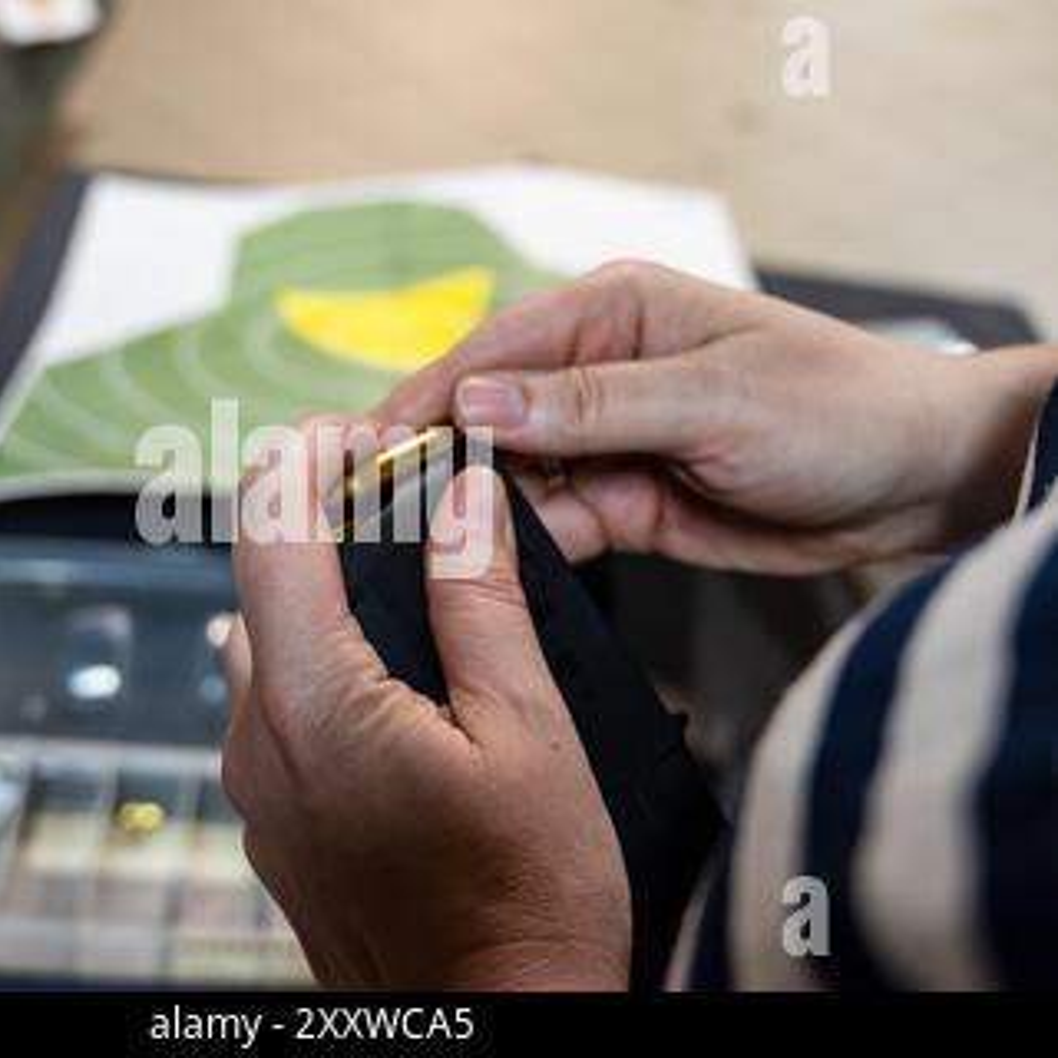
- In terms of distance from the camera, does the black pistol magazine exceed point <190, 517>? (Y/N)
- N
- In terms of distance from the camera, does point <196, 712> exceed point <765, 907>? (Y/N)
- Y
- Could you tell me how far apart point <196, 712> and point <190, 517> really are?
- around 0.070 m
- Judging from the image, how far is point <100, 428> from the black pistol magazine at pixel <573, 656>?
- around 0.298 m
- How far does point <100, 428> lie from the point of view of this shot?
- around 0.772 m
